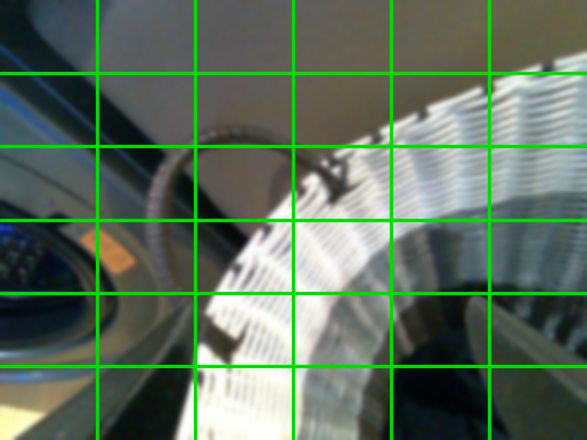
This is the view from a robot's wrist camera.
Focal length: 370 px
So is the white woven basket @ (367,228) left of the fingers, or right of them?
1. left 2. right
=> 2
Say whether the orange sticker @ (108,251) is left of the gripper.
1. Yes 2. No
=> 1
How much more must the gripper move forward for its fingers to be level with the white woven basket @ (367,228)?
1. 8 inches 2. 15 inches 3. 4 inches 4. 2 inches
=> 1
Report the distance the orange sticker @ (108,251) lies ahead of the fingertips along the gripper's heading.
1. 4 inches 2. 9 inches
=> 2
